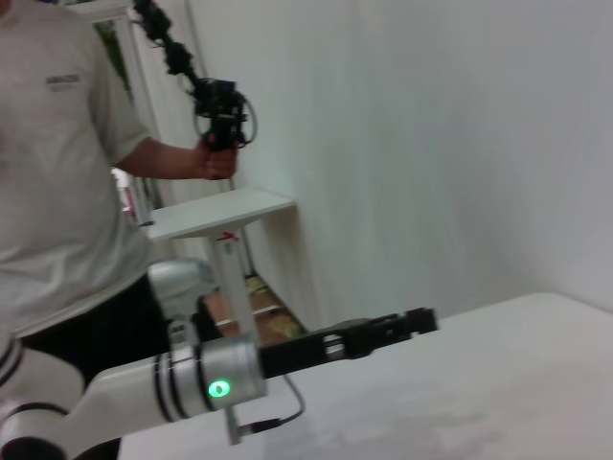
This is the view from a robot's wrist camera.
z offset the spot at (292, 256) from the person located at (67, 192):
1.228 m
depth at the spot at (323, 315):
1.989 m
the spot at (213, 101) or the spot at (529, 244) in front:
The spot at (529, 244)
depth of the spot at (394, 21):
1.042 m
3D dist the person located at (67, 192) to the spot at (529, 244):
0.743 m
